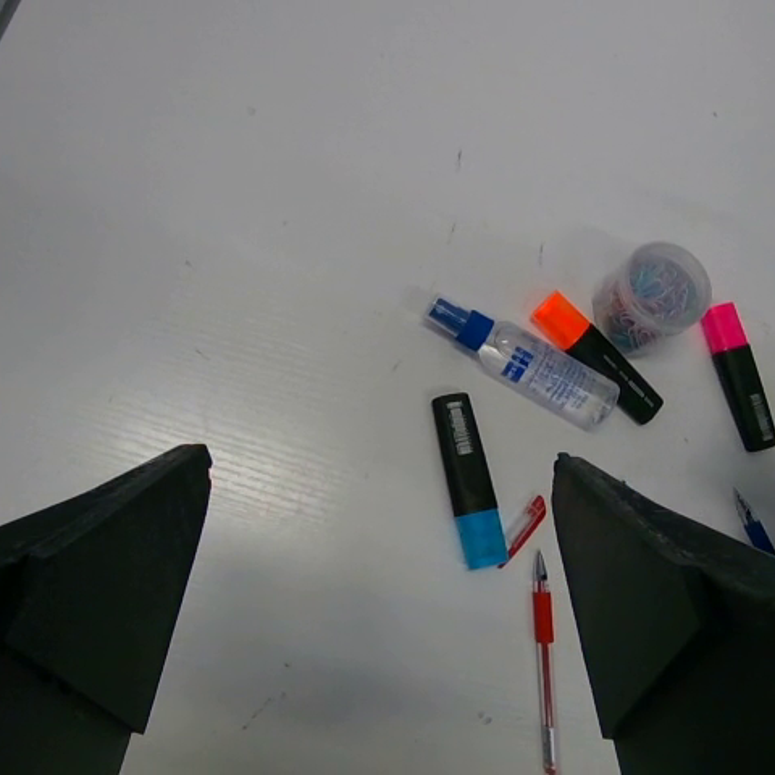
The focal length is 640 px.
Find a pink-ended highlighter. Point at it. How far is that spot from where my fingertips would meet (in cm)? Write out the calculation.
Where the fingertips would meet: pixel (376, 464), depth ≈ 14.9 cm
Pink-ended highlighter: pixel (738, 375), depth ≈ 43.2 cm
Ahead = object depth − fingertip depth = 43.2 − 14.9 = 28.3 cm
Right of the fingertips ≈ 23.7 cm
Down from the fingertips ≈ -2.9 cm
Distance = √(ahead² + right² + down²) = √(28.3² + 23.7² + (-2.9)²) = 37.0 cm
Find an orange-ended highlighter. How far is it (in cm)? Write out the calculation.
Position in the image: (596, 344)
Edges: (541, 303), (656, 412)
Size in the image = √((656 − 541)² + (412 − 303)²) = 158 px
Real size ≈ 10.4 cm
Depth = focal length × real size ÷ size in the image = 640 × 10.4 ÷ 158 = 42.1 cm
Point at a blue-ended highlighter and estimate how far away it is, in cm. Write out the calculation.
Position in the image: (467, 478)
Edges: (449, 394), (488, 567)
Size in the image = √((488 − 449)² + (567 − 394)²) = 177 px
Real size ≈ 10.5 cm
Depth = focal length × real size ÷ size in the image = 640 × 10.5 ÷ 177 = 38.0 cm
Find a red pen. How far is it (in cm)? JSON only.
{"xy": [543, 670], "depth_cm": 37.4}
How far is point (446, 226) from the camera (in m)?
0.423
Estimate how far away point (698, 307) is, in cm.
39.3
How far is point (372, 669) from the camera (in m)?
0.356
